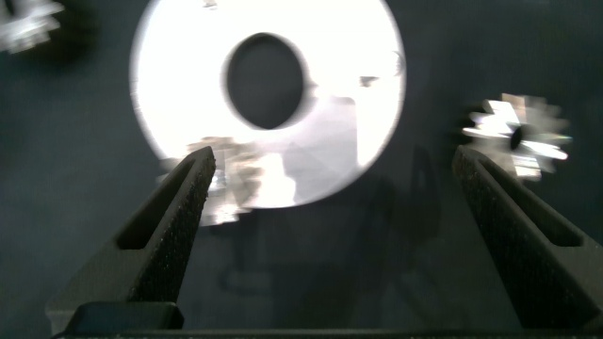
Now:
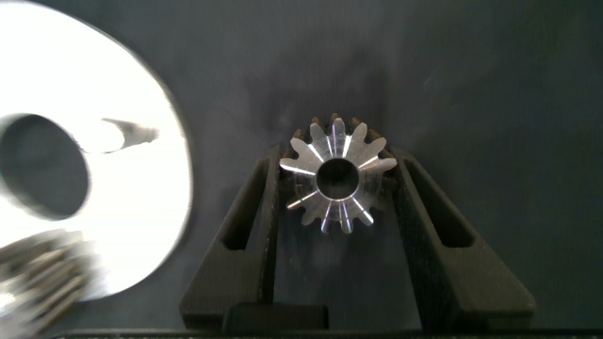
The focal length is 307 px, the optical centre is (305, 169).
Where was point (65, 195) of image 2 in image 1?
[264, 111]
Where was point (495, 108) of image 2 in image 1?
out of view
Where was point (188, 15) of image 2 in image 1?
[433, 1]
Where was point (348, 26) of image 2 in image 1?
[549, 49]
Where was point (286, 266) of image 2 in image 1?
[426, 227]
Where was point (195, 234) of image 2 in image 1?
[361, 176]
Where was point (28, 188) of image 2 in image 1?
[234, 96]
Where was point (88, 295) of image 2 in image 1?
[250, 203]
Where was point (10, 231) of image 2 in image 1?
[210, 126]
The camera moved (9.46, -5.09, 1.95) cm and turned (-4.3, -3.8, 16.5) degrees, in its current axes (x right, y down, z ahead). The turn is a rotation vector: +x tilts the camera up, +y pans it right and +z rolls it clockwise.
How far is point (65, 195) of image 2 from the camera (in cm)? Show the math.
Same point in image 1: (264, 111)
Lens distortion: small
Corrected for the turn = (264, 111) rotated by (4.3, 3.8, -16.5) degrees = (266, 99)
Shift in x = 266 - 65 = 201 px
Pixels from centre = 266 - 305 = -39 px
Depth = (focal length * move right - pixels from centre * move ahead) / shift = (307 * 9.46 - (-39) * 1.95) / 201 = (2904.22 - (-76.05)) / 201 = 2980.27 / 201 = 14.8 cm
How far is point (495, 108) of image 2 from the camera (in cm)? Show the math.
Same point in image 1: out of view, so can't triangulate
Depth: about 12.9 cm
